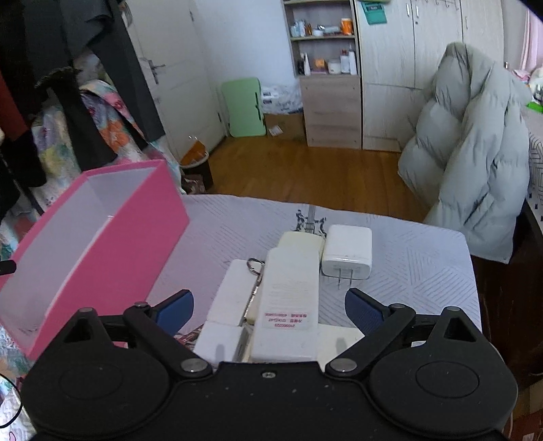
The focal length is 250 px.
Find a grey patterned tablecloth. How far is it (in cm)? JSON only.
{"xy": [417, 258], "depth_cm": 26.1}
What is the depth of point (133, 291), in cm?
25.0
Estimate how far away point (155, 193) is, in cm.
28.1
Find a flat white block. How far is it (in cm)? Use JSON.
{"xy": [234, 291], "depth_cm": 26.3}
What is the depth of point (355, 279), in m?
0.258
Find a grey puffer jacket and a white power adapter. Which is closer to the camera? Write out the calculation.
Grey puffer jacket: pixel (475, 152), depth ≈ 43.9 cm
White power adapter: pixel (347, 252), depth ≈ 25.1 cm
Comparison: 25.1 < 43.9
Answer: white power adapter
